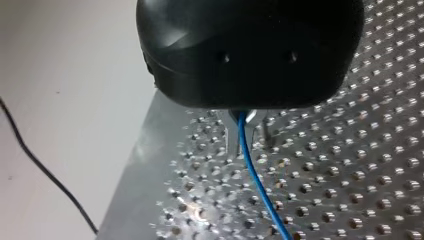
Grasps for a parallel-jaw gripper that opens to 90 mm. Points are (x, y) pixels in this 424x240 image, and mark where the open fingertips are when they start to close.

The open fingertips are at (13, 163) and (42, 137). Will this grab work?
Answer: Yes

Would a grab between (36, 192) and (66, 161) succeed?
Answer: No

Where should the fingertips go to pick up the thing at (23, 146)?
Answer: [[22, 161], [39, 146]]

